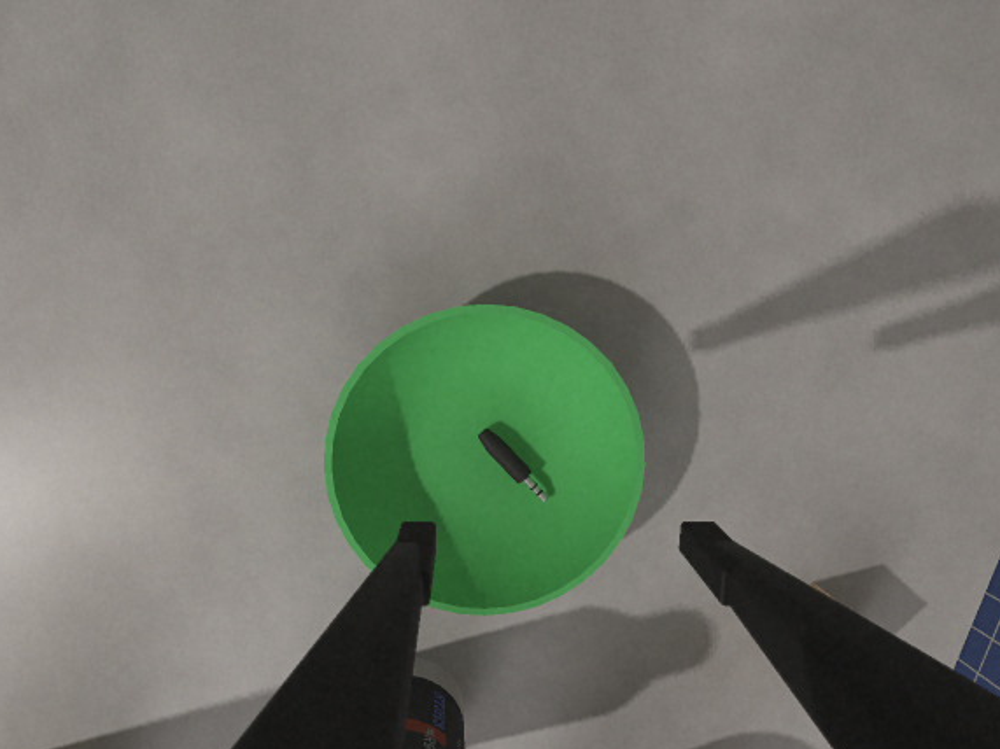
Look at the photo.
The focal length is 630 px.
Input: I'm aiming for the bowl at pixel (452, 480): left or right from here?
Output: Going by the photo, left.
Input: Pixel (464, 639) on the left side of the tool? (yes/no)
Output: yes
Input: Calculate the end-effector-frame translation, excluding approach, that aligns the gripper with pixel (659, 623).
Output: Shift 6.6 centimeters to the right and 9.2 centimeters down.
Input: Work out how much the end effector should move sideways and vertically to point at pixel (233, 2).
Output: Just 11.3 centimeters to the left and 16.8 centimeters up.
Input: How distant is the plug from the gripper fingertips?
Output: My estimate: 10.4 centimeters.
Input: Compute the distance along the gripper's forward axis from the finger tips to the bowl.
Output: About 11.2 centimeters.
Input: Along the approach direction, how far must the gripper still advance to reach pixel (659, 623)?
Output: 11.6 centimeters.
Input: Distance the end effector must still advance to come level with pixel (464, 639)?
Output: That'd be 11.4 centimeters.
